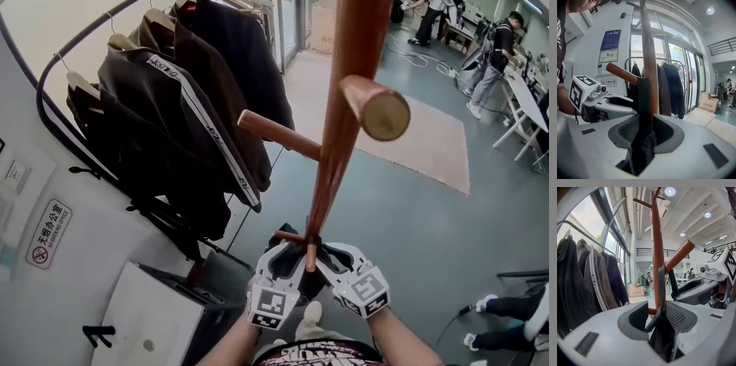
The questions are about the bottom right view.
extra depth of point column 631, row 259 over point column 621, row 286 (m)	2.917
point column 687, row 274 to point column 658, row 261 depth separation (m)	4.016
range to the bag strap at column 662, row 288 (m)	0.099
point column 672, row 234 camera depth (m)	4.278
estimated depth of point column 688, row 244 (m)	0.058
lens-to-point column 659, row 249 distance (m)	0.112
